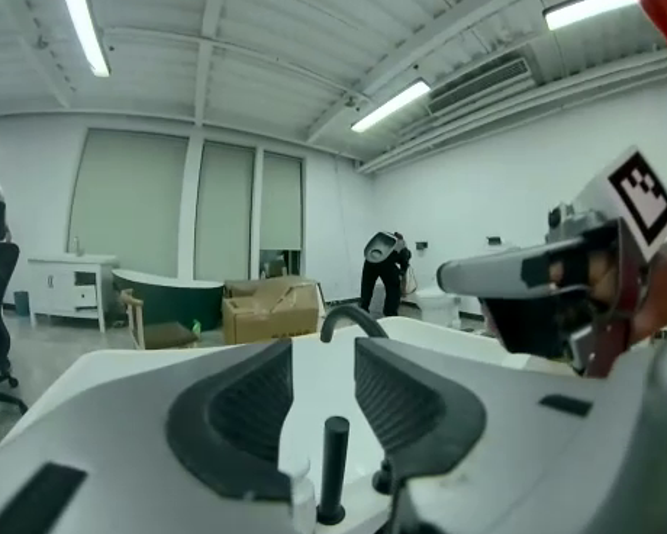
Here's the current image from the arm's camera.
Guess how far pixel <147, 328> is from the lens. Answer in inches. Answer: Its depth is about 47.3 in.
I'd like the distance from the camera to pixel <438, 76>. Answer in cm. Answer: Its depth is about 185.7 cm.
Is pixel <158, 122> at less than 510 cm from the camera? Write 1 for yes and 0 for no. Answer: 1
